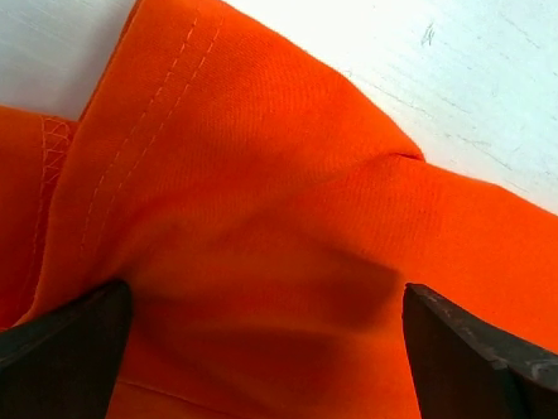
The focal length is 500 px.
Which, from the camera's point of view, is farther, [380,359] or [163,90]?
[380,359]

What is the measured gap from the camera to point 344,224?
0.488ft

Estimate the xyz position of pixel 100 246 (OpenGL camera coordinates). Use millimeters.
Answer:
(-47, -10, -129)

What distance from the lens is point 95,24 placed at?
0.125 metres

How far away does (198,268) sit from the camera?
14.1 centimetres

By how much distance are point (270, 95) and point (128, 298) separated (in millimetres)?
70

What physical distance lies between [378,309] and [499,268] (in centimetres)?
5.0

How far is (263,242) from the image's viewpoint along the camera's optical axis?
0.475 feet

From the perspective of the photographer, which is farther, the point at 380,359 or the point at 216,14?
the point at 380,359

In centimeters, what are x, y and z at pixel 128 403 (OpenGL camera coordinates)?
(-4.6, -5.9, -14.7)

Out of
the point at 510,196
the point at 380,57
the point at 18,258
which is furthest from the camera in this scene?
the point at 510,196

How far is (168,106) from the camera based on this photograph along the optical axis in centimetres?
12.7

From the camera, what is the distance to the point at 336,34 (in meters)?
0.142

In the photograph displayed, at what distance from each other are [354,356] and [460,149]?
0.078 meters

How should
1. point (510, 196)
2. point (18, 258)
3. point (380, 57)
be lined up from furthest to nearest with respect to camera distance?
point (510, 196) > point (380, 57) > point (18, 258)

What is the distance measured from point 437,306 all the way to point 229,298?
6.0 cm

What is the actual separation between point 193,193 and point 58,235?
36 millimetres

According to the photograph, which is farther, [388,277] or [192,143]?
[388,277]

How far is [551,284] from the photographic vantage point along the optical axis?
0.186 m

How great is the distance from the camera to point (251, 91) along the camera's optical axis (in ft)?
0.426

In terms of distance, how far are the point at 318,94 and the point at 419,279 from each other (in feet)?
0.231

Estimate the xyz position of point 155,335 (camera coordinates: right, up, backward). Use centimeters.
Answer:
(-3.6, -3.7, -14.5)

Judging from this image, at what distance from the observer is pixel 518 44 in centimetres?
15.7
